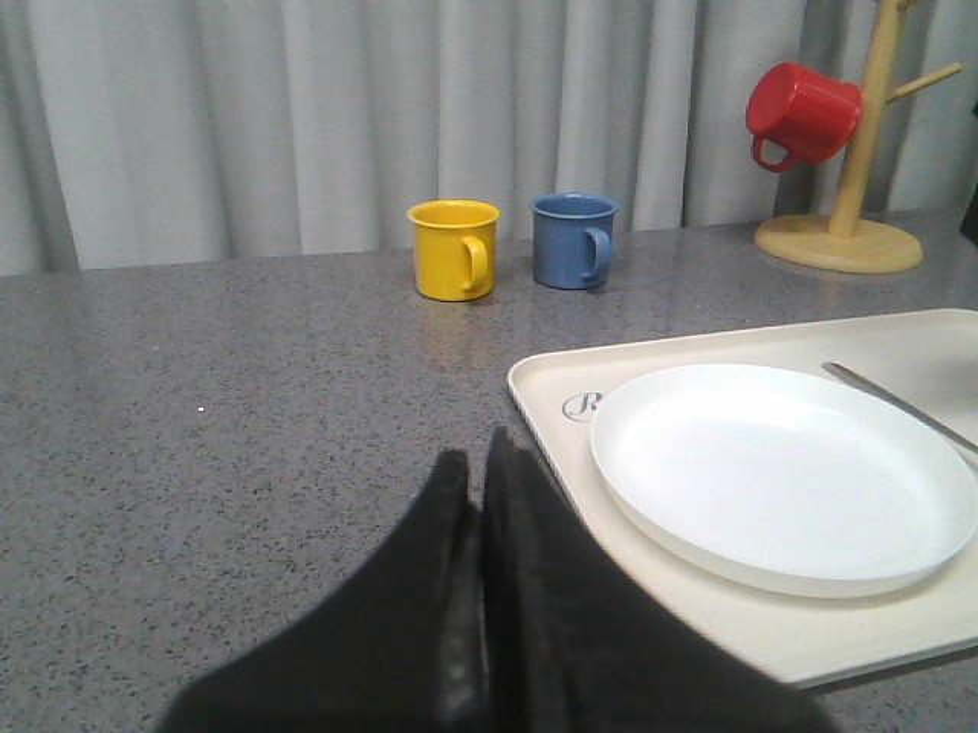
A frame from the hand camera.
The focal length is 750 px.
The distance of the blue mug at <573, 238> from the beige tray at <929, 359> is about 275 millimetres.
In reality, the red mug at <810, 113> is 96 millimetres wide.
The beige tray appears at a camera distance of 524 millimetres.
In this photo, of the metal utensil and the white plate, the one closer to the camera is the white plate.
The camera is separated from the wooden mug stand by 736 millimetres.
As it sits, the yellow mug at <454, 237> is 66 millimetres tall.
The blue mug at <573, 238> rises 68 millimetres from the table.
